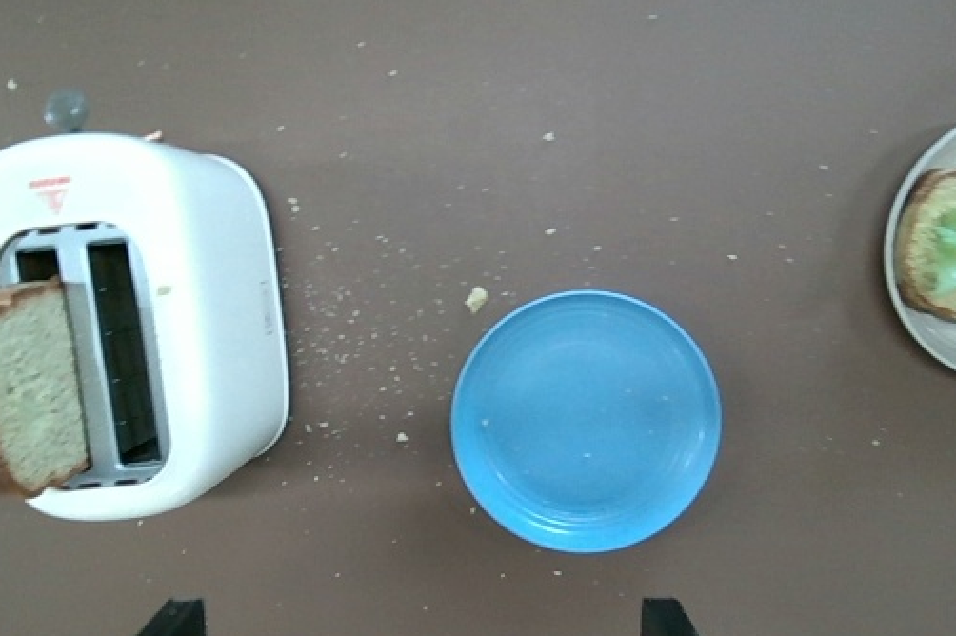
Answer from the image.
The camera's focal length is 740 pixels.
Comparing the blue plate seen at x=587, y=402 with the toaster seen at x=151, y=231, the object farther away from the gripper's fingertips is the blue plate.
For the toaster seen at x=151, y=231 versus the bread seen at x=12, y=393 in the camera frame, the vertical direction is up.
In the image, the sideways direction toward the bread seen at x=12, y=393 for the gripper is left.
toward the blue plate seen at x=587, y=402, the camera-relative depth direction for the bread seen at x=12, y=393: farther
